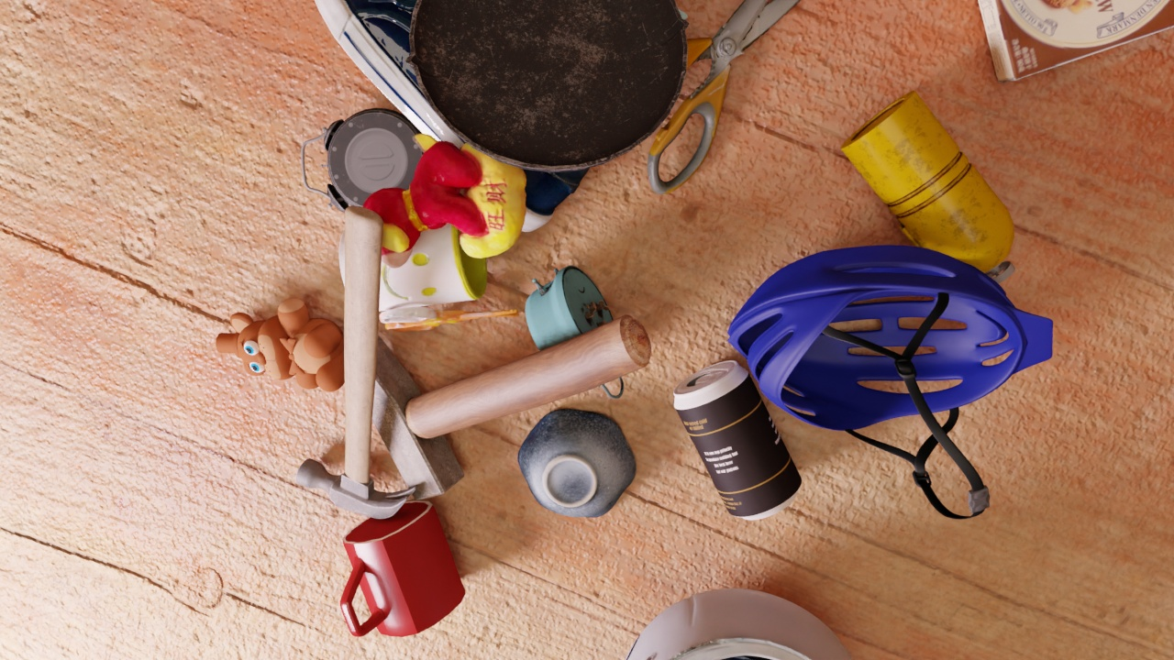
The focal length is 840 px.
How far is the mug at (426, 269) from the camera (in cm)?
73.3
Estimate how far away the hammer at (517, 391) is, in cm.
71.1
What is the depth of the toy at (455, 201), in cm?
65.4
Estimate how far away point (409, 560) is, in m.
0.745
